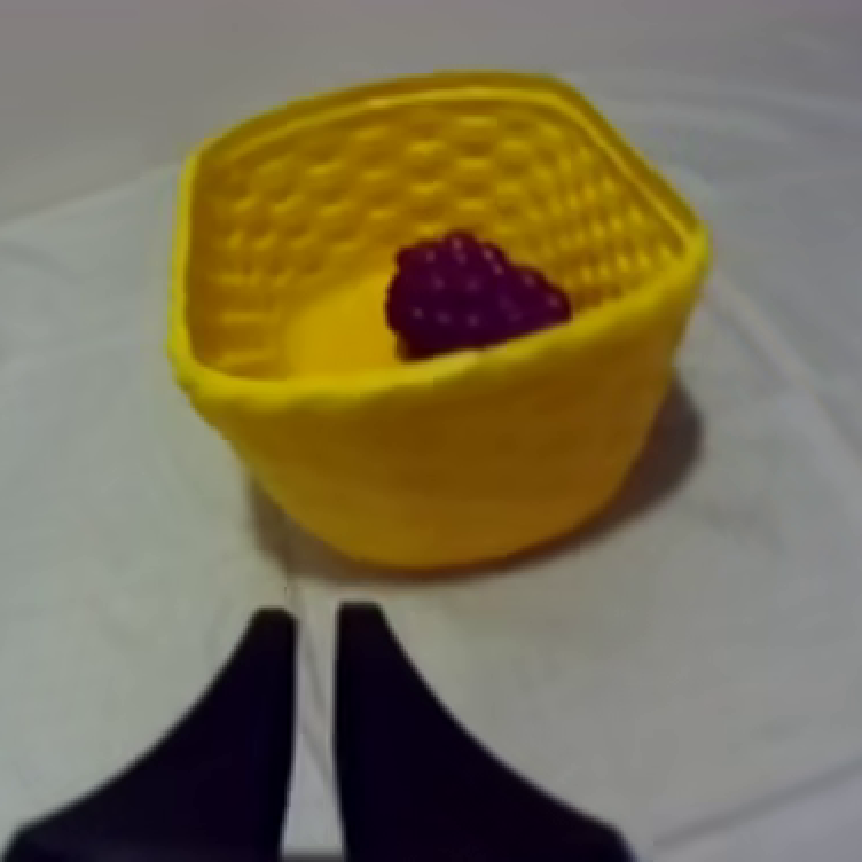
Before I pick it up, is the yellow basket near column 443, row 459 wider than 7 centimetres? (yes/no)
Yes.
